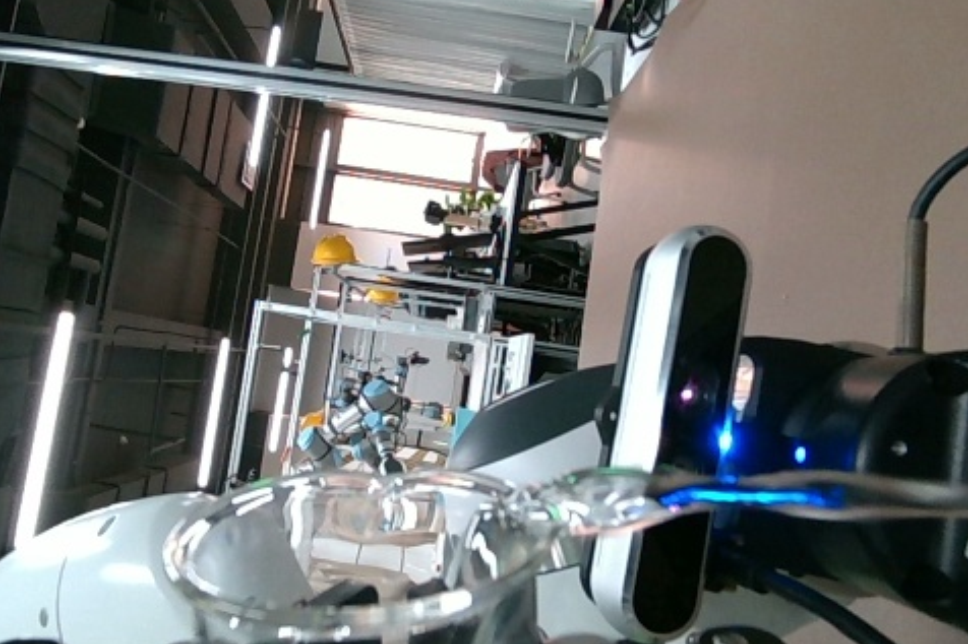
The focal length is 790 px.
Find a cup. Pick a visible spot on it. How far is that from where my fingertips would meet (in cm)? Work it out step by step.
Where the fingertips would meet: pixel (400, 588), depth ≈ 16.4 cm
Cup: pixel (363, 632), depth ≈ 9.4 cm
Forward = object depth − fingertip depth = 9.4 − 16.4 = -7.0 cm
Right of the fingertips ≈ 0.0 cm
Down from the fingertips ≈ -2.0 cm
Distance = √(forward² + right² + down²) = √((-7.0)² + 0.0² + (-2.0)²) = 7.3 cm
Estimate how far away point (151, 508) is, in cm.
44.8
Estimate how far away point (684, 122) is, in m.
0.897
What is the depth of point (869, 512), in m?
0.161
